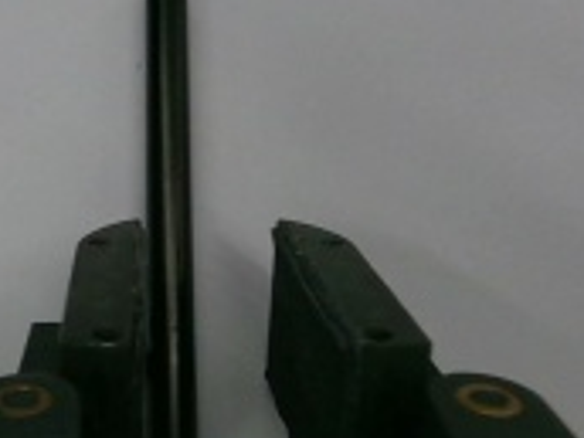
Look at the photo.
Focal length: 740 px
As far as I can tell, pixel (242, 310) is 10.4 cm from the camera.
As for pixel (39, 96) and pixel (327, 239), the farther away is pixel (39, 96).
Straight-line distance, pixel (39, 96) to pixel (327, 239): 6.0 cm.
The 3D distance between pixel (575, 354) and pixel (5, 154) comes to 9.6 cm.
Straight-line distance, pixel (222, 246) to pixel (249, 385): 2.2 cm.
Looking through the camera, pixel (5, 154) is about 11.7 cm away.
The estimated depth of pixel (575, 354) from the camera is 12.3 cm.
